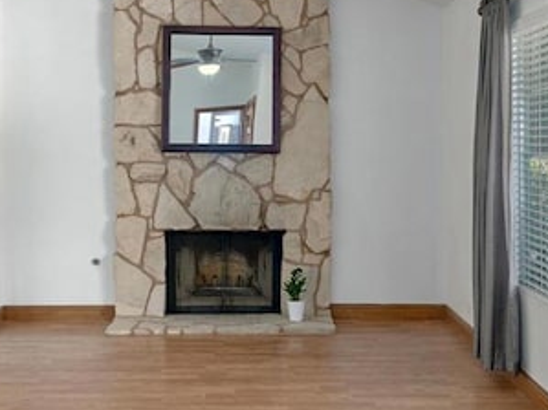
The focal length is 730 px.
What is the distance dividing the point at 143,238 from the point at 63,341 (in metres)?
1.02

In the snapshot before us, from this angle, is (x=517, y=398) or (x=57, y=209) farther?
(x=57, y=209)

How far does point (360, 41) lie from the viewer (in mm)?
6019

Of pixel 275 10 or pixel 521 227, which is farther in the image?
pixel 275 10

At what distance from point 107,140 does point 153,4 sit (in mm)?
1172

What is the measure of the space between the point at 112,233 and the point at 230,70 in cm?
166

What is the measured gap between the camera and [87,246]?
6.06 meters

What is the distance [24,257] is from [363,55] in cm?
327

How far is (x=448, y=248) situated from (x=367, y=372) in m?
1.70

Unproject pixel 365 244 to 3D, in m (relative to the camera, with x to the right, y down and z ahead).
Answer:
(0.77, 0.32, 6.16)

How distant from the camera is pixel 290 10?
5.85 meters

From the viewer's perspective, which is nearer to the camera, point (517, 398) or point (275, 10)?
point (517, 398)

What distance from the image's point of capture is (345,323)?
6042 mm

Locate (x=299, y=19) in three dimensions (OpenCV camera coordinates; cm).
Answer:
(21, -152, 586)

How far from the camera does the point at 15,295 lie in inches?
239

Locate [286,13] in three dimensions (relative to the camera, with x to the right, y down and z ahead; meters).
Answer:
(0.10, -1.56, 5.85)

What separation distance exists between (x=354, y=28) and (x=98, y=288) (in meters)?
3.04

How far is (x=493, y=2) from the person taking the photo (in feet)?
14.2

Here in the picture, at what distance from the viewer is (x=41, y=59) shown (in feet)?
19.4

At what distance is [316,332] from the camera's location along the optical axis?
18.6 ft

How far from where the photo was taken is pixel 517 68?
439 centimetres
